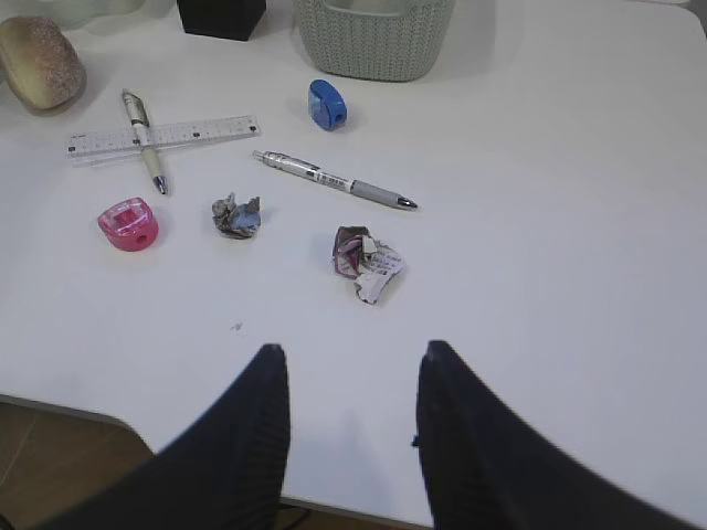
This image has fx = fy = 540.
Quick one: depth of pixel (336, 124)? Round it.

About 19 in.

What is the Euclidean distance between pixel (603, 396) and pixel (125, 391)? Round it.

About 12 in.

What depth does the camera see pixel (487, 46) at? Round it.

About 23 in.

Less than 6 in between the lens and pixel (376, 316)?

No.

